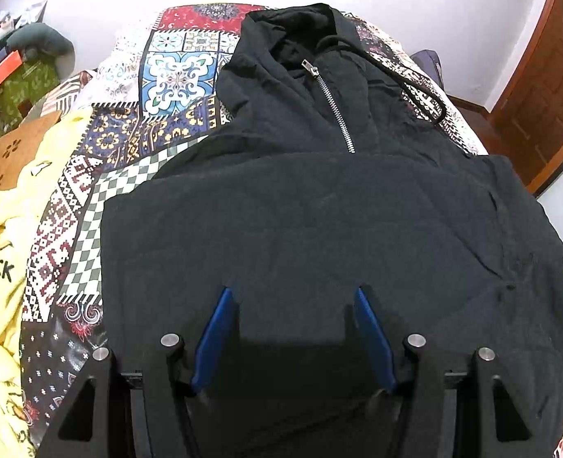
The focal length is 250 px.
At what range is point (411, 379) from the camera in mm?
57

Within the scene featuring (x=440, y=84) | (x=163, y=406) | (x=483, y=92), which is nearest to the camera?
(x=163, y=406)

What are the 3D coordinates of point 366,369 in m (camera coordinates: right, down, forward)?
(0.051, 0.086, 0.130)

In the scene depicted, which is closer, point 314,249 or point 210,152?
point 314,249

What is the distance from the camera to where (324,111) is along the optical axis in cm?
23.6

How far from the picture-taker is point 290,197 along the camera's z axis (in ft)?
0.650

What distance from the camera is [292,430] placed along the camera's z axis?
10.9cm

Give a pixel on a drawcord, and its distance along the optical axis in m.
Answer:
[413, 83], 0.228 m

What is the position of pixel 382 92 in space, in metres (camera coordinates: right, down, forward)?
(0.119, -0.164, 0.250)

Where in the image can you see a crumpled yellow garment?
(3, 258)

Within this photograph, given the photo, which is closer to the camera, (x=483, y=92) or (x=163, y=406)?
(x=163, y=406)

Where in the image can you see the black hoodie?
(334, 217)

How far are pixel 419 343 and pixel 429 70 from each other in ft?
5.194

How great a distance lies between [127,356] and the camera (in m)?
0.068

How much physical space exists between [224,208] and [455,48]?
1.912 m

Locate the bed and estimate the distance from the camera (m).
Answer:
[89, 193], 0.262 m

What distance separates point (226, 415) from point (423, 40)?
6.022 feet

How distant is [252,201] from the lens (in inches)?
7.68

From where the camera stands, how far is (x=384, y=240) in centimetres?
18.7

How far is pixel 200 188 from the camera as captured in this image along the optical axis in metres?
0.204

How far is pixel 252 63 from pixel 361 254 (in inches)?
10.30
